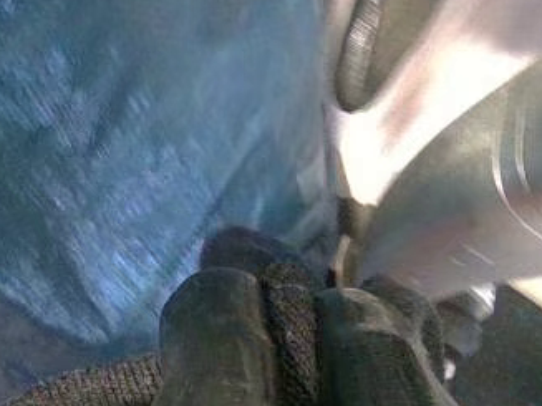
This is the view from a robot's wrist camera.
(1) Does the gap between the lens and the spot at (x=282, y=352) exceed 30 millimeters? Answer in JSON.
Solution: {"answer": true}
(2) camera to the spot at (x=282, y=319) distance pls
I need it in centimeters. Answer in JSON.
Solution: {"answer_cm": 8.7}
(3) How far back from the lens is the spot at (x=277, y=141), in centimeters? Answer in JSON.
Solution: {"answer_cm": 41.7}
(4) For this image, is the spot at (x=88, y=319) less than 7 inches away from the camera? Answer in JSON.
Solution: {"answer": false}
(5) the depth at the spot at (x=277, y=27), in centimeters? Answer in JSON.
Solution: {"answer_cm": 37.3}
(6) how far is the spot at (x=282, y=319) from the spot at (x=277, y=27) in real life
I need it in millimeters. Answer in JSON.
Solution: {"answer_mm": 306}
